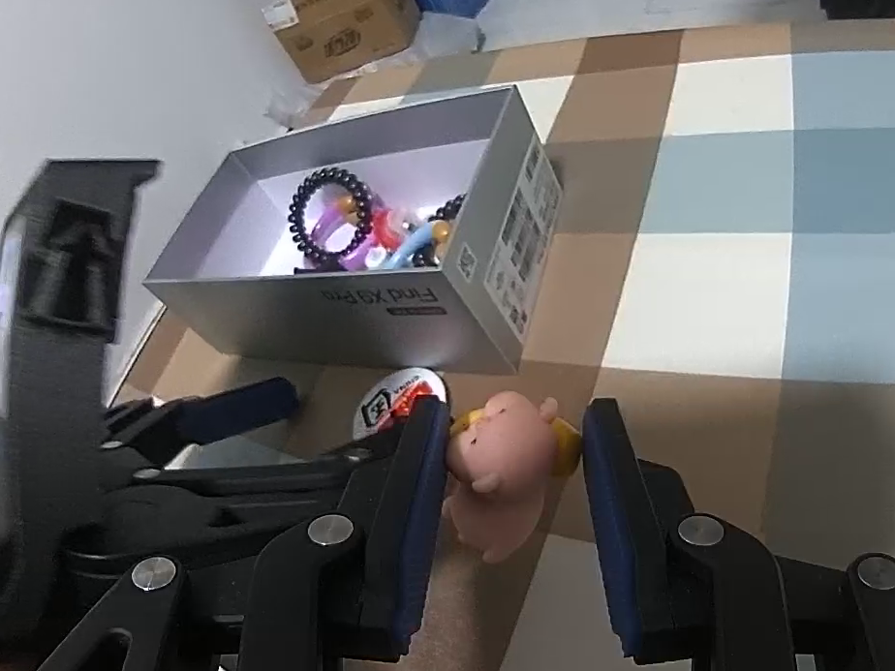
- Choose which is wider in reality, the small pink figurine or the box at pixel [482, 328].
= box
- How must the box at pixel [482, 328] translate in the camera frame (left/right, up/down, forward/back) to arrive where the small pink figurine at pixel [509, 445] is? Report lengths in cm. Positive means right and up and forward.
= [+1.0, -1.1, -9.4]
